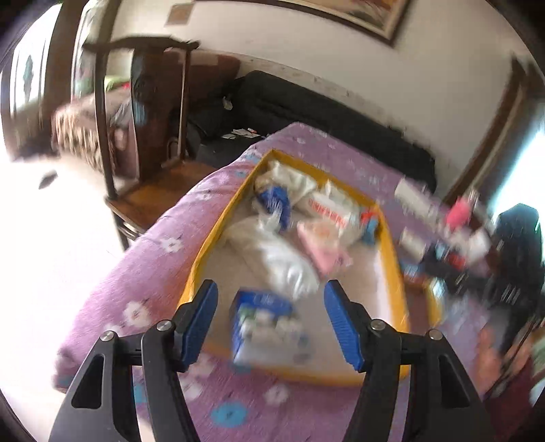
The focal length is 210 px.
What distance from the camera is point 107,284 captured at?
14.4 cm

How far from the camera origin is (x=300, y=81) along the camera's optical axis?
4.619ft

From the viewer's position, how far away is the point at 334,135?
138.7cm

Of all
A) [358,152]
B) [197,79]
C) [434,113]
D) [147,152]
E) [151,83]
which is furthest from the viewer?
[434,113]

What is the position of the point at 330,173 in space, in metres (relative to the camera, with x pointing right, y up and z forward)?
(0.141, 0.132, 0.474)

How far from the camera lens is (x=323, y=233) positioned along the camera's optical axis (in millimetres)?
258

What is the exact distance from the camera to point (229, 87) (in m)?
1.38

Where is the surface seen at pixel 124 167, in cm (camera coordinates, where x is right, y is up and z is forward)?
(-101.4, 42.1, 113.8)

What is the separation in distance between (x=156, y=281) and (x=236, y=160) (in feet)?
0.91

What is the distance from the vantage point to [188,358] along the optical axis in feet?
0.21

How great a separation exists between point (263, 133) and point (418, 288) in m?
1.45

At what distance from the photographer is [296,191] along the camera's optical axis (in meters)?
0.30

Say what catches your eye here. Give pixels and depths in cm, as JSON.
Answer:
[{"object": "blue pack", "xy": [266, 326], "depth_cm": 13.1}, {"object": "yellow tray", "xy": [218, 224], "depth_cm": 18.4}]

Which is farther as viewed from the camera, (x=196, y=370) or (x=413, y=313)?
(x=413, y=313)

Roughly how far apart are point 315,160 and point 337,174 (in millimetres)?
63

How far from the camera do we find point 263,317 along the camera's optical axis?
14.0 cm

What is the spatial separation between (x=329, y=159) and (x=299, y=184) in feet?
0.95

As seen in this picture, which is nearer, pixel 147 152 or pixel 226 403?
pixel 226 403
